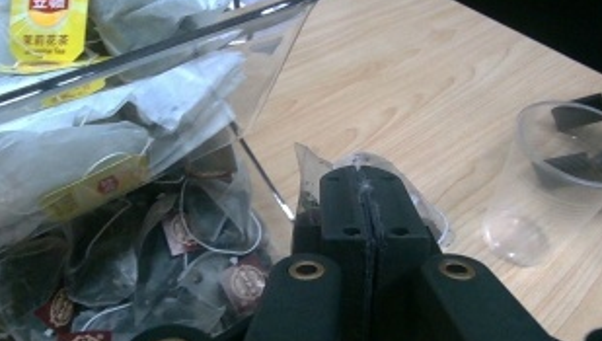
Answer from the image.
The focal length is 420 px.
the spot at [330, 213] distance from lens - 9.2 cm
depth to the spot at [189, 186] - 20.1 cm
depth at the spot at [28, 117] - 10.2 cm
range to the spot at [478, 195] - 32.3 cm
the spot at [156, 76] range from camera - 12.7 cm
